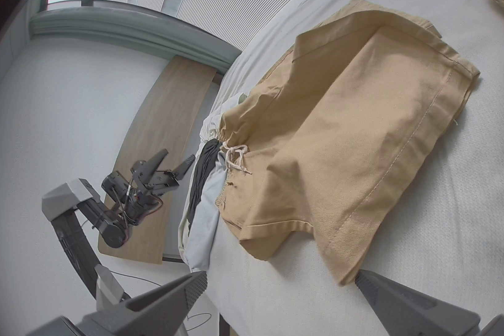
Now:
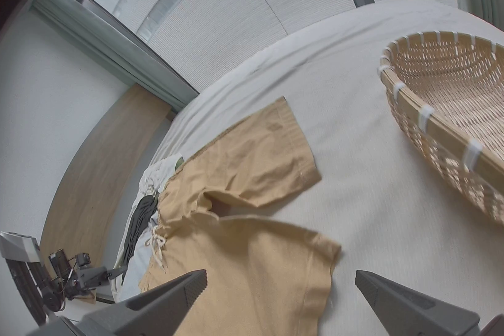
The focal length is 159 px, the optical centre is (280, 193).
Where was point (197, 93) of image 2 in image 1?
[241, 50]
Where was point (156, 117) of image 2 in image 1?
[204, 82]
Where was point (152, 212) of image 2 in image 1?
[218, 150]
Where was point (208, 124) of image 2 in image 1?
[267, 55]
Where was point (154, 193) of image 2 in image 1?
[218, 135]
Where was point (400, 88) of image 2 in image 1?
moved
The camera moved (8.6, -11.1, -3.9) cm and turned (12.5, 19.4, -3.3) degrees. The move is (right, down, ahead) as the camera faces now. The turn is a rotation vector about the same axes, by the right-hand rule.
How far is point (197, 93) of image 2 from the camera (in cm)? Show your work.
Same point in image 1: (241, 50)
Lens distortion: too large to triangulate
Depth by eye ≈ 106.6 cm
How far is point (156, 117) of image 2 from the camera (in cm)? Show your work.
Same point in image 1: (204, 82)
Lens distortion: too large to triangulate
Depth by eye ≈ 98.6 cm
